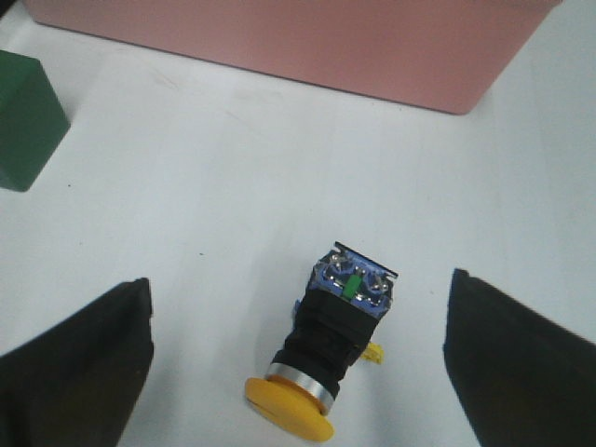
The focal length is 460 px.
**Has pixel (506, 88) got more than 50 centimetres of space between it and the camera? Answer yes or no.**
no

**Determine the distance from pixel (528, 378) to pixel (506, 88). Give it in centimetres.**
28.2 centimetres

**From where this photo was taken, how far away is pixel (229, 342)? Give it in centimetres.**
21.2 centimetres

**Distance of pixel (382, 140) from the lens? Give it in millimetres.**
283 millimetres

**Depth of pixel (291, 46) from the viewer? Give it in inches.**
10.7 inches

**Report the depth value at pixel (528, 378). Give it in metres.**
0.079 metres

